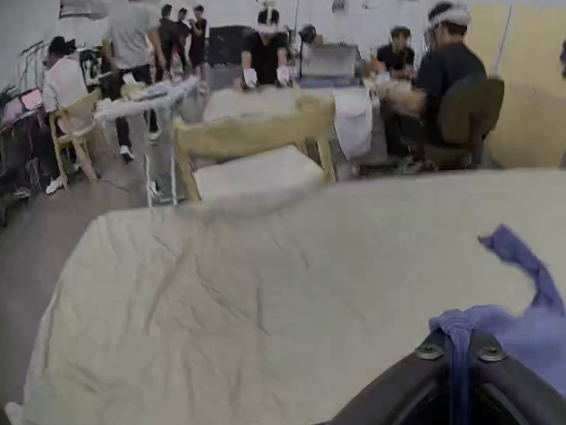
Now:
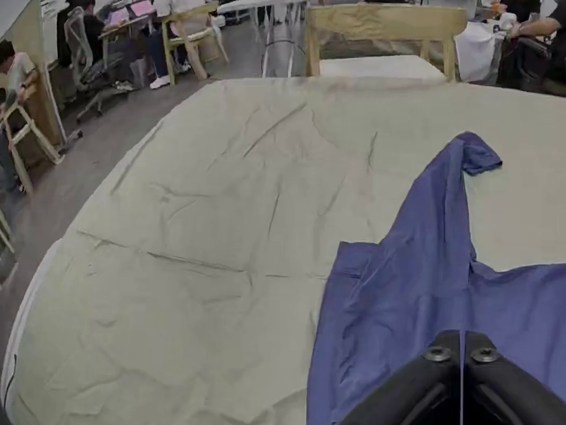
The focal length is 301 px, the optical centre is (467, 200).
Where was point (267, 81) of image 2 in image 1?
[148, 214]
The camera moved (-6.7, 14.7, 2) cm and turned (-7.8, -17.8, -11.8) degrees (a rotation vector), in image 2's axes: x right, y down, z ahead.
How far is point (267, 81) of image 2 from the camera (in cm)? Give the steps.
Same point in image 1: (148, 214)
Lens distortion: too large to triangulate
Depth by eye: about 72.6 cm
